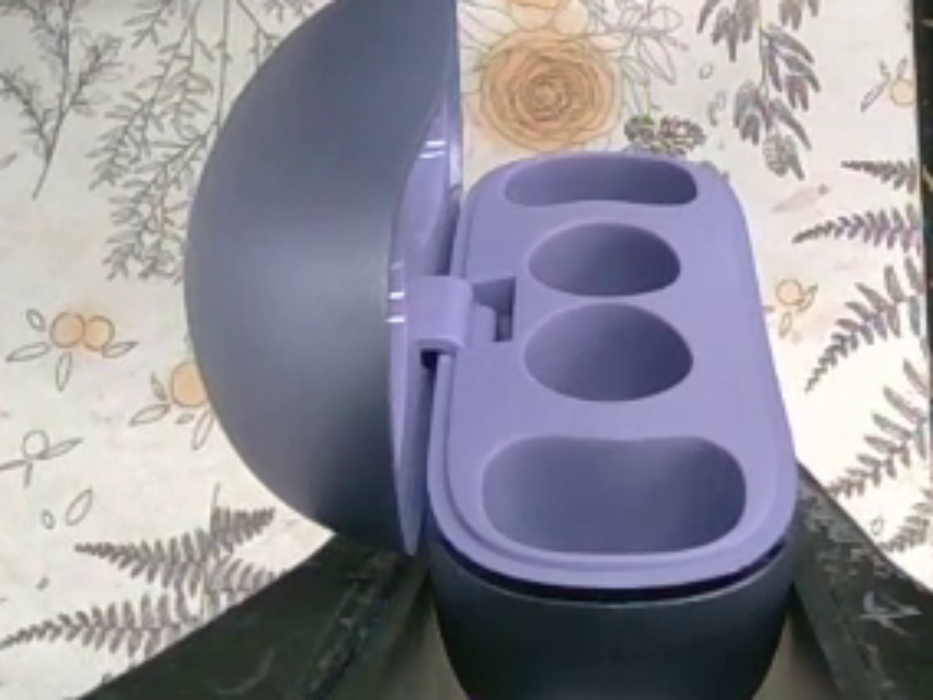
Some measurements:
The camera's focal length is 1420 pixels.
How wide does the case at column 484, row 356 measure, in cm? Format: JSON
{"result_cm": 5.6}

